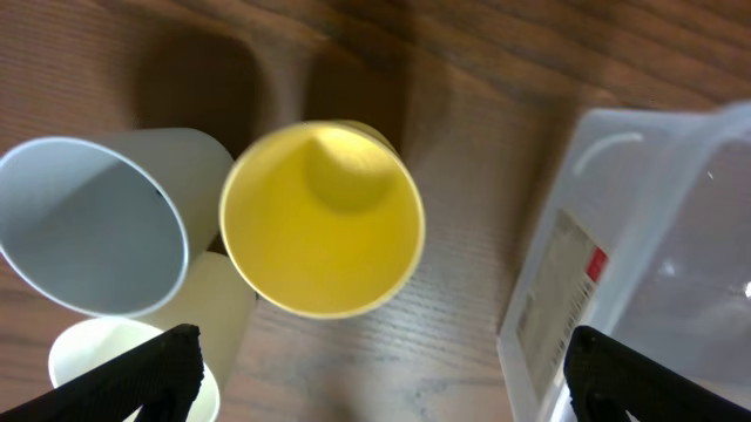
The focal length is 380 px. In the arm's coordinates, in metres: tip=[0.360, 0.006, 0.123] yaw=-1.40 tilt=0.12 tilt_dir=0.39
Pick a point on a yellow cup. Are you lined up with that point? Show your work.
Yellow cup: at (322, 211)
Where the gripper would land: (382, 197)
Offset right in the picture ~ -0.035 m
Offset up in the picture ~ -0.009 m
Picture right, in the arm's axes = (cos(yaw), sin(yaw)) = (cos(-1.40), sin(-1.40)) = (0.170, -0.985)
Picture up, in the arm's axes = (-sin(yaw), cos(yaw)) = (0.985, 0.170)
Move = offset right * picture right + offset up * picture up = -0.035 * (0.170, -0.985) + (-0.009) * (0.985, 0.170) = (-0.015, 0.033) m
Goal = tip + move = (0.360, 0.006) + (-0.015, 0.033) = (0.345, 0.039) m
Distance to move = sqrt((-0.015)**2 + 0.033**2) = 0.036 m
Lined up (within 0.02 m)? 0.036 >= 0.02, so no
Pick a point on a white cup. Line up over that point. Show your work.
White cup: at (110, 197)
Where the gripper would land: (382, 197)
Offset right in the picture ~ -0.139 m
Offset up in the picture ~ 0.004 m
Picture right, in the arm's axes = (cos(yaw), sin(yaw)) = (cos(-1.40), sin(-1.40)) = (0.170, -0.985)
Picture up, in the arm's axes = (-sin(yaw), cos(yaw)) = (0.985, 0.170)
Move = offset right * picture right + offset up * picture up = -0.139 * (0.170, -0.985) + 0.004 * (0.985, 0.170) = (-0.020, 0.138) m
Goal = tip + move = (0.360, 0.006) + (-0.020, 0.138) = (0.340, 0.144) m
Distance to move = sqrt((-0.020)**2 + 0.138**2) = 0.139 m
Lined up before moving (within 0.02 m)? 0.139 >= 0.02, so no
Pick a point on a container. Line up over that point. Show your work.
Container: at (678, 233)
Where the gripper would land: (382, 197)
Offset right in the picture ~ 0.173 m
Offset up in the picture ~ -0.020 m
Picture right, in the arm's axes = (cos(yaw), sin(yaw)) = (cos(-1.40), sin(-1.40)) = (0.170, -0.985)
Picture up, in the arm's axes = (-sin(yaw), cos(yaw)) = (0.985, 0.170)
Move = offset right * picture right + offset up * picture up = 0.173 * (0.170, -0.985) + (-0.020) * (0.985, 0.170) = (0.010, -0.174) m
Goal = tip + move = (0.360, 0.006) + (0.010, -0.174) = (0.370, -0.168) m
Distance to move = sqrt(0.010**2 + (-0.174)**2) = 0.174 m
Lined up before moving (within 0.02 m)? 0.174 >= 0.02, so no
